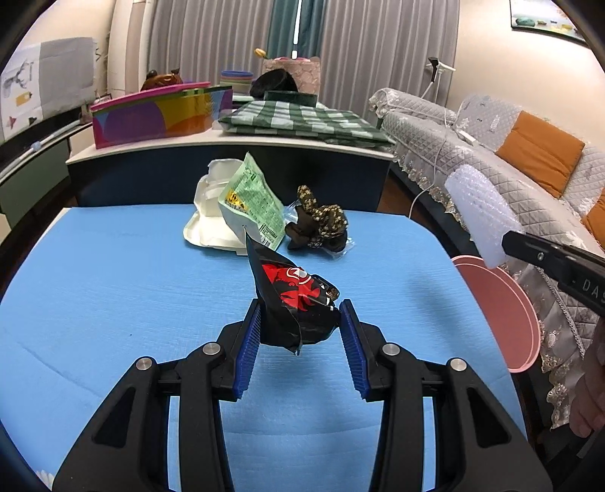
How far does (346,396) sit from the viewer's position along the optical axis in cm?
15.1

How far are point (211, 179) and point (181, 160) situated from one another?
2.46 inches

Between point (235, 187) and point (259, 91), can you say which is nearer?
point (235, 187)

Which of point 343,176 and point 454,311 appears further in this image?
point 343,176

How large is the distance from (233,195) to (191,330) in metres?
0.138

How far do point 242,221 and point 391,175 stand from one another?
1.417 meters

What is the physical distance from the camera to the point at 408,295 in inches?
9.36

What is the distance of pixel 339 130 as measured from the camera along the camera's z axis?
0.296 metres

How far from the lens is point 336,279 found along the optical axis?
9.71 inches

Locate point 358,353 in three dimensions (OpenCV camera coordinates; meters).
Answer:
(0.020, 0.039, 0.077)

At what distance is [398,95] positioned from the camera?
130.2cm

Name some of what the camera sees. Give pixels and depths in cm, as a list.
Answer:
- black-and-red snack wrapper [299,303]: 10.2 cm
- blue table [114,284]: 19.5 cm

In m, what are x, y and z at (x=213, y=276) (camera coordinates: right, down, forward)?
(-0.093, 0.031, 0.229)

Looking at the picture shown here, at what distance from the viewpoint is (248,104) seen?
426mm

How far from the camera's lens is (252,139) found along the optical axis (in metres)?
0.285

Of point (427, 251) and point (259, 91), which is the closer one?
point (427, 251)

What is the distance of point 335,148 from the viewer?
29.0 centimetres

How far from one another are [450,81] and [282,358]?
2.625m
